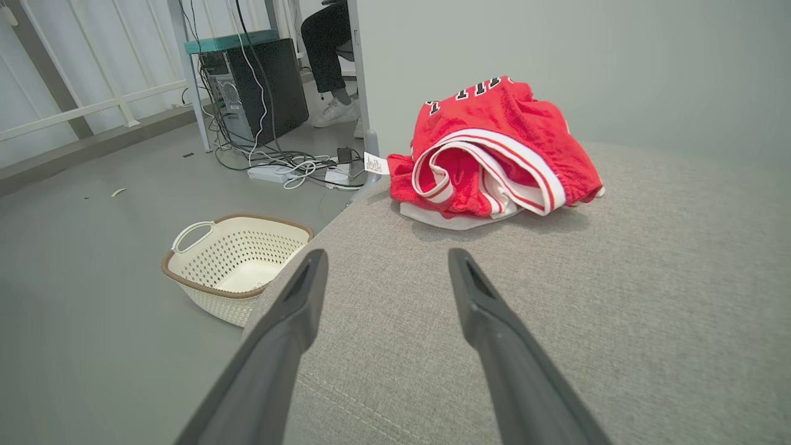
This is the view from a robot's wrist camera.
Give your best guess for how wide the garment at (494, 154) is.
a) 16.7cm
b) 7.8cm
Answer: a
